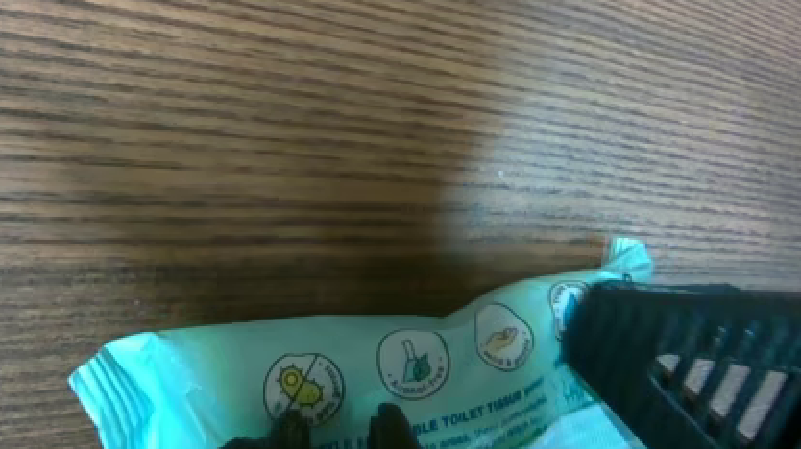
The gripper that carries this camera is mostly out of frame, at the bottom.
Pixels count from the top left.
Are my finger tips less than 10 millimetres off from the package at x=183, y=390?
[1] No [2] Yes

[1]

